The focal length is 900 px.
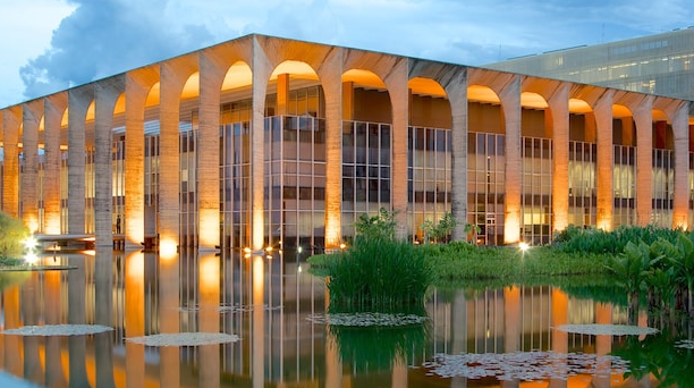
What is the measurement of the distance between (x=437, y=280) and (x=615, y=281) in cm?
485

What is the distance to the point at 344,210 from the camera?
167 ft

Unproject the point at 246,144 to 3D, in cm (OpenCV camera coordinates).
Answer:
(-583, -287, 5272)

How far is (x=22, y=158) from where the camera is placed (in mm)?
76843

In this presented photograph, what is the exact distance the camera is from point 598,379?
376 inches

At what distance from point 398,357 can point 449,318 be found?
455cm

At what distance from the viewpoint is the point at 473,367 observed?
33.9ft

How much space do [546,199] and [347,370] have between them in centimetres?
5405

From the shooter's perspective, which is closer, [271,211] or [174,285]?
[174,285]

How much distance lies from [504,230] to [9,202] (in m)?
38.1

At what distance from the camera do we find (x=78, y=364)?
414 inches

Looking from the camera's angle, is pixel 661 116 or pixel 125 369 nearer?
pixel 125 369

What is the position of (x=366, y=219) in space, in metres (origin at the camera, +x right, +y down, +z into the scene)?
(0.76, 0.97, 34.45)

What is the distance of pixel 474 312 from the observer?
16534 millimetres

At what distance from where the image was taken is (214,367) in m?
10.3

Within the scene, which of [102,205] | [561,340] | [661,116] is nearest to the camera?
[561,340]

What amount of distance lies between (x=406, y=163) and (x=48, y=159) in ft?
86.8

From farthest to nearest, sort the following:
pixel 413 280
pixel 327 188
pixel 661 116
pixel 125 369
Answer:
pixel 661 116 > pixel 327 188 > pixel 413 280 > pixel 125 369

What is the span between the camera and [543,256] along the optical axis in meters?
29.7

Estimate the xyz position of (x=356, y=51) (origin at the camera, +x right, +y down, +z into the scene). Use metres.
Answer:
(0.51, -7.34, 46.68)

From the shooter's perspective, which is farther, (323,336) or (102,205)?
(102,205)

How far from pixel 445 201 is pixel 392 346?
44826 mm

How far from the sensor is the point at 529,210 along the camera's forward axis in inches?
2421
